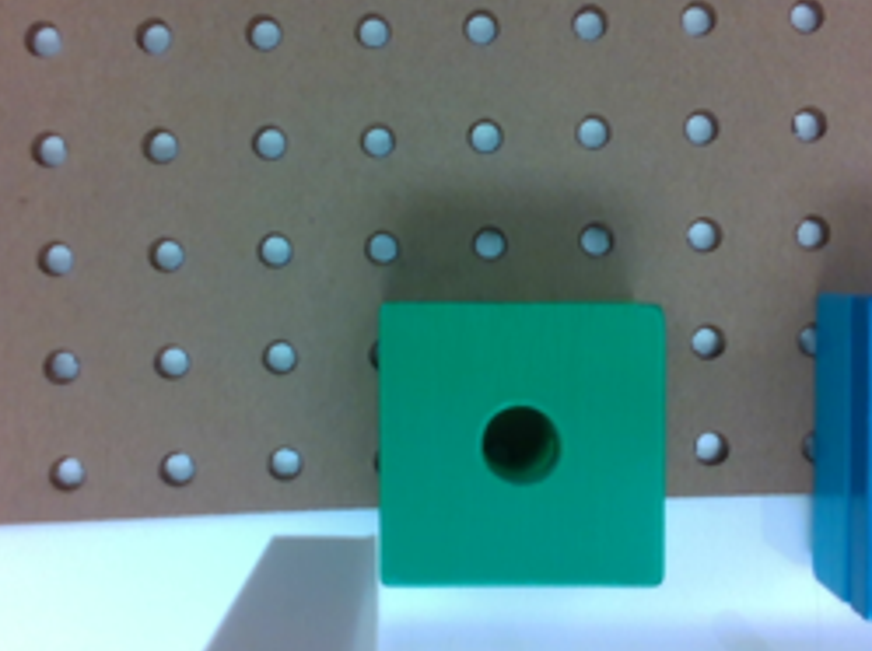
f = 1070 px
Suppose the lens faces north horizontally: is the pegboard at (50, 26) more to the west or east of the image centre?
West
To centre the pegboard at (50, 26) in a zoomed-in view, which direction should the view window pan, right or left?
Left
